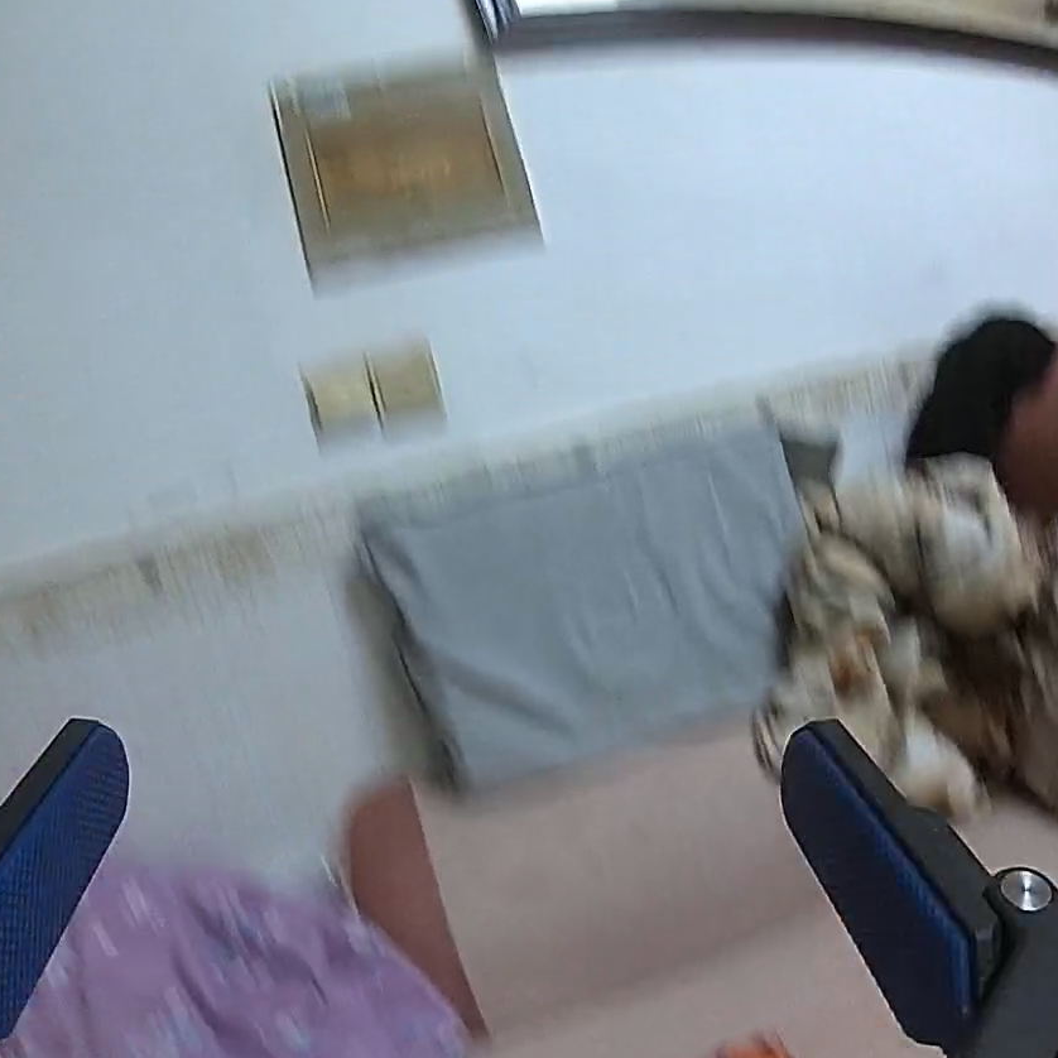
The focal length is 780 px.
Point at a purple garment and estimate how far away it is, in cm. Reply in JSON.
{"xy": [210, 1033], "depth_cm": 63.0}
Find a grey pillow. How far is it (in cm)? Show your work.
Position in the image: (575, 616)
Edge pixels: (569, 474), (628, 745)
Apparent size = √((628 − 569)² + (745 − 474)²) = 277 px
Actual size ≈ 34.5 cm
Distance from the camera = focal length × actual size / apparent size = 780 × 34.5 / 277 = 97.1 cm
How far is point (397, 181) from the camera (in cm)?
99.4
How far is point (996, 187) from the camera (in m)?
1.170
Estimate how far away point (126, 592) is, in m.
0.954
